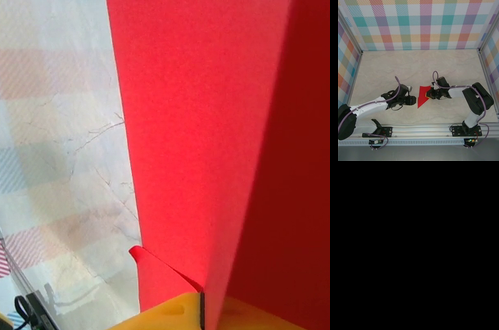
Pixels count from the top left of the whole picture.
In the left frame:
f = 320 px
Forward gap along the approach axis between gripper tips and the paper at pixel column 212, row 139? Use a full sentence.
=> The fingertips would draw even with the paper at pixel column 212, row 139 after a forward move of 1.7 cm.
